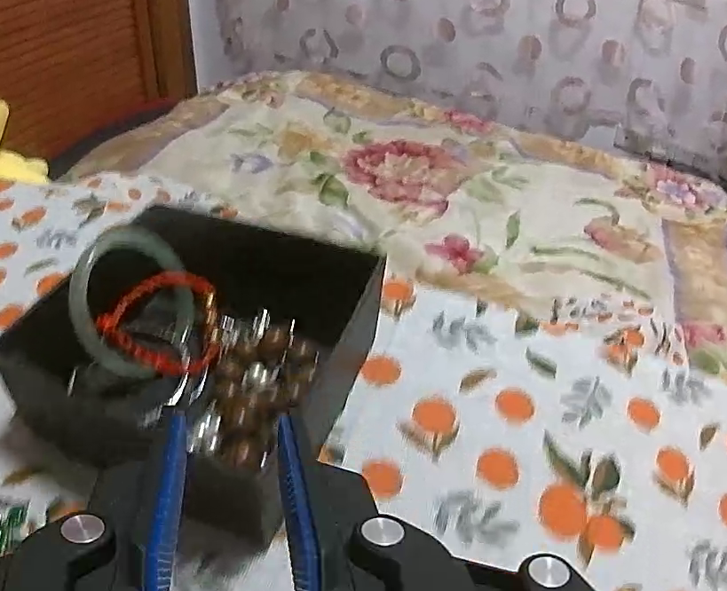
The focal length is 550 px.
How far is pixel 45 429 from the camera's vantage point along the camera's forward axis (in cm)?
20.1

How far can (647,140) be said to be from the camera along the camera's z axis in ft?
5.868

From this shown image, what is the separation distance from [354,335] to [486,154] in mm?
1022

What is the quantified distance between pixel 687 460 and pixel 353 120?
3.766ft

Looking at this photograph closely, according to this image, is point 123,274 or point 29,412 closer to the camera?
point 29,412

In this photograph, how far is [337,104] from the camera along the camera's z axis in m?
1.286

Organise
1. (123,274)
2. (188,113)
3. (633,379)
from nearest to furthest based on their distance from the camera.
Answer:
(123,274), (633,379), (188,113)

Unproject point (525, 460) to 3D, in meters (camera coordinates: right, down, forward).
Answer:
(0.076, 0.073, 0.233)

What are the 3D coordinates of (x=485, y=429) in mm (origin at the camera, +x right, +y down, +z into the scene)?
(58, 61, 246)

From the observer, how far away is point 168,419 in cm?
10.9

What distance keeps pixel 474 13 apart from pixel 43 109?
1.492m

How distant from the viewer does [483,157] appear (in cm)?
114.5

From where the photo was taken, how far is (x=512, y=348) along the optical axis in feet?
0.946

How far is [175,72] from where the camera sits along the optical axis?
1.341 metres

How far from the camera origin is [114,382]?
24.0cm

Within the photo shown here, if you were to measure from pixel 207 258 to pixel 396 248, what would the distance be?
0.583 m

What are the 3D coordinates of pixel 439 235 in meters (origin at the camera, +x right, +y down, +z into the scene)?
(0.127, -0.097, 0.892)

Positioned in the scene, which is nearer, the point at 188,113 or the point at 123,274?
the point at 123,274

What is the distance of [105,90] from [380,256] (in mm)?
1112

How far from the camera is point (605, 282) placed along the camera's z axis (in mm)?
827

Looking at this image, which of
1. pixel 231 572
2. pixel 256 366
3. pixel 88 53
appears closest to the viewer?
pixel 231 572

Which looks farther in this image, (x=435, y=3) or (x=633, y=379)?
(x=435, y=3)

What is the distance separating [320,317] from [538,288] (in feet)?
1.984
